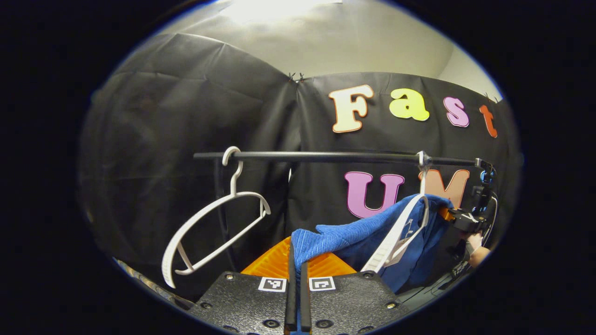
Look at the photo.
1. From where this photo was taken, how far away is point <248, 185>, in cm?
62.7 centimetres.
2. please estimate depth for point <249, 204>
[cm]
62.6 centimetres.
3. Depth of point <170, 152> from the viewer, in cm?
31.4 centimetres.
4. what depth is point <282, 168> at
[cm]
85.1 centimetres.
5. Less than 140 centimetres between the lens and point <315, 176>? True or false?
True.
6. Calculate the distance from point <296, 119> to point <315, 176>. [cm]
44.1 centimetres.
